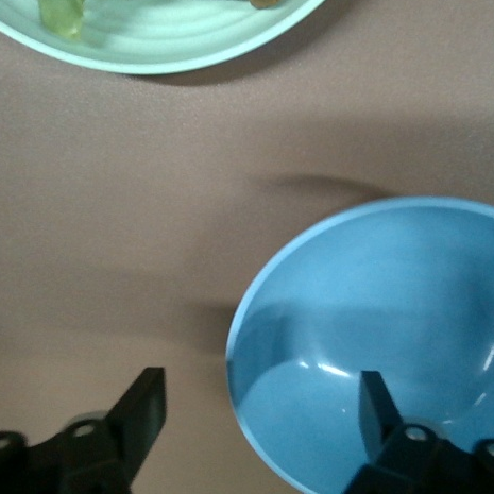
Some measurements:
Taking x to grow rightward, would the offset dx = x_object - x_centre for the blue bowl @ (448, 296) be negative or positive?
positive

Splitting the photo down the middle, which half would be safe to throw away if the part of the green plate @ (153, 29) is needed, right or left?
right

